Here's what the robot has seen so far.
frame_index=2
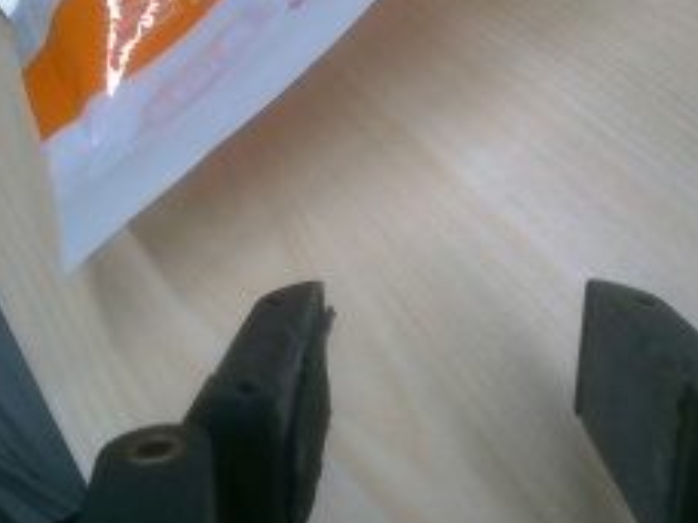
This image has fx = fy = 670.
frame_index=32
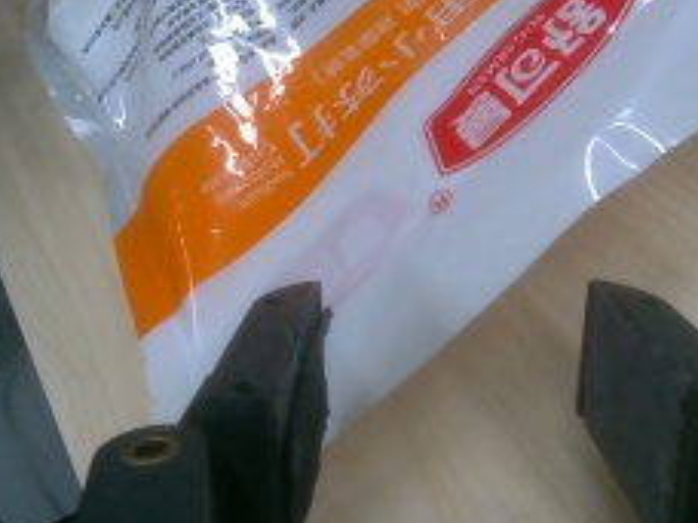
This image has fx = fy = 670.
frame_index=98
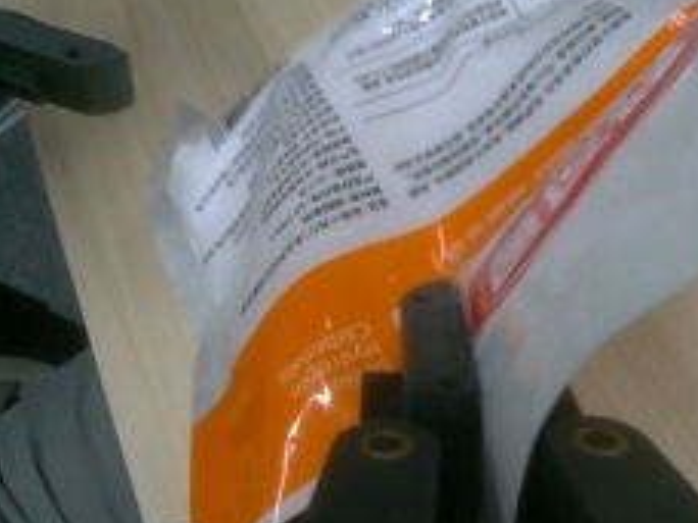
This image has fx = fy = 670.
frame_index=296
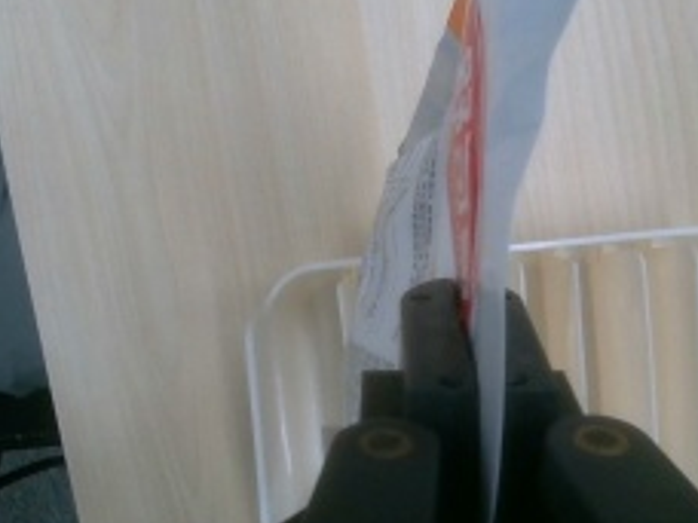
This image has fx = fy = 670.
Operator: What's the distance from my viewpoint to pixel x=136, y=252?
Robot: Around 34.8 cm.
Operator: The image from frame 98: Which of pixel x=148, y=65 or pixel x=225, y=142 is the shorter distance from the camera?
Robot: The closer one is pixel x=225, y=142.
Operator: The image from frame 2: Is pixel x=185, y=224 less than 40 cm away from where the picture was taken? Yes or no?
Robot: yes
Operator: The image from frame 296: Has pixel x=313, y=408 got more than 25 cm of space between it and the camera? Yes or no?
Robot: yes
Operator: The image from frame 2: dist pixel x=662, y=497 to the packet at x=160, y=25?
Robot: Best guess: 17.3 cm.
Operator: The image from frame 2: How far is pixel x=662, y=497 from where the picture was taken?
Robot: 7.2 cm.
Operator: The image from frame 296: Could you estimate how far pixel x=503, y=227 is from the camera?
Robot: Pixel x=503, y=227 sits about 8.5 cm away.
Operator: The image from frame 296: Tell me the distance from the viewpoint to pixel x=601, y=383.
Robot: About 33.9 cm.
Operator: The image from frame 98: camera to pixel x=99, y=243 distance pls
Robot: Its depth is about 23.8 cm.
